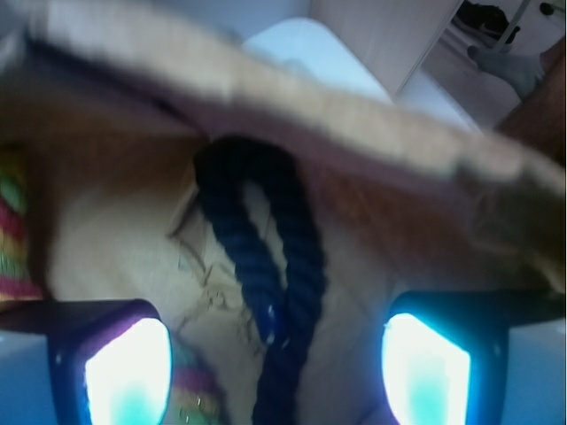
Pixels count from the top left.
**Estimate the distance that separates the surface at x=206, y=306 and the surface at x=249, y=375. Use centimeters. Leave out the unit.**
3.7

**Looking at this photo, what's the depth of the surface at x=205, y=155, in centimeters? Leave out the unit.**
13.5

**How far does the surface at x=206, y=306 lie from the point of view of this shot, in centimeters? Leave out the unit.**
13.8

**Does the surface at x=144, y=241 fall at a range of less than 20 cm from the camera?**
yes

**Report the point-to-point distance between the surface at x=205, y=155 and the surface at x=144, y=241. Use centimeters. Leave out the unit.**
5.3

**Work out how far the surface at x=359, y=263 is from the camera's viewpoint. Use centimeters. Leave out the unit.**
14.2

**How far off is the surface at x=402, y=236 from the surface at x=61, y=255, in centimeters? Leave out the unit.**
16.9

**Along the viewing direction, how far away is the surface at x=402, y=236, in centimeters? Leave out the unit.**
14.2

